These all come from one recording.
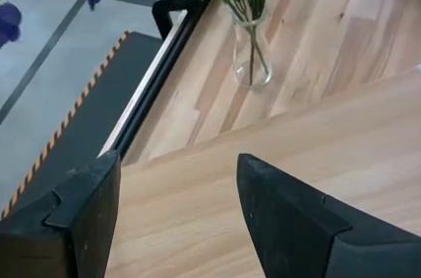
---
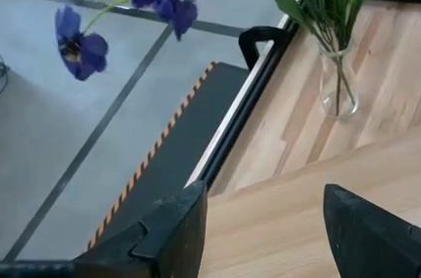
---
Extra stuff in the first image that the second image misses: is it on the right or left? Right
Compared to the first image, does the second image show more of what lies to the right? No
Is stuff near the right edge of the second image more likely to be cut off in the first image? No
